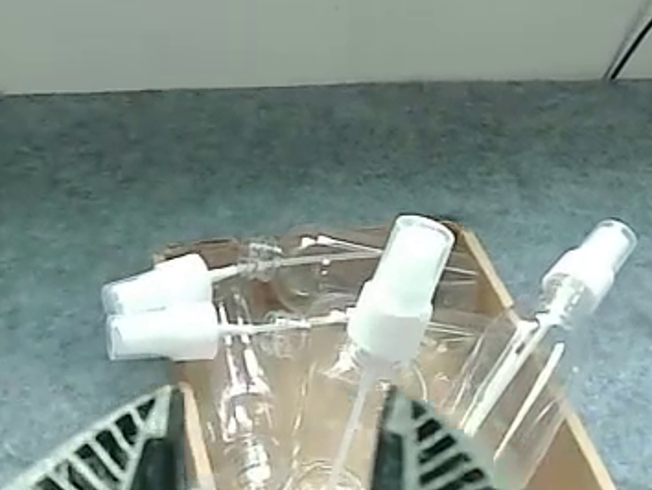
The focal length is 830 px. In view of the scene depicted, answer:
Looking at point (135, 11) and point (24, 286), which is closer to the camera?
point (24, 286)

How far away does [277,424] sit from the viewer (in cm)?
33.0

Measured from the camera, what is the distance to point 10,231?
0.422 meters

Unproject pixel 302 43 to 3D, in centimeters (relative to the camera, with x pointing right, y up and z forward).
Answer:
(-1.5, 12.9, 53.3)

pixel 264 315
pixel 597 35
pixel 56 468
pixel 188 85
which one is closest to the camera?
pixel 56 468

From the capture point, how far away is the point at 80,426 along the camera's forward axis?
1.142 feet

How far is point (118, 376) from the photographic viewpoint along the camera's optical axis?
1.214ft

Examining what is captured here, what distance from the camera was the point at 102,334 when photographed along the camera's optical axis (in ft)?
1.262

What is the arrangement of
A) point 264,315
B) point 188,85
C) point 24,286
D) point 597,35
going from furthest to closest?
point 597,35, point 188,85, point 24,286, point 264,315

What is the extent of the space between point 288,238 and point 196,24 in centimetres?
20.0

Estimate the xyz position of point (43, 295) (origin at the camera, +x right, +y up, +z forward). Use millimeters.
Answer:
(-138, -25, 396)

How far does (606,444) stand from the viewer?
1.271 feet

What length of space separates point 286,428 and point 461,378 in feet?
0.278

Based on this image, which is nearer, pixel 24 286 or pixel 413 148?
pixel 24 286

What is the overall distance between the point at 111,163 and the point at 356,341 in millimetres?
256

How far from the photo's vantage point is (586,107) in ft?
1.914

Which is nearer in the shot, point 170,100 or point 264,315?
point 264,315

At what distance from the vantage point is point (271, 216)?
0.461 meters

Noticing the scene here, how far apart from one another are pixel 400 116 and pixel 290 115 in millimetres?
72

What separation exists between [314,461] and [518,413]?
0.087 meters

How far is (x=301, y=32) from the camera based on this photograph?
52.7 cm

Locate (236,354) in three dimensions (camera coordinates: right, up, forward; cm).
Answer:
(-3.7, -4.5, 33.8)

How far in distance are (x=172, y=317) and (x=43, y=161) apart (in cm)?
19.3
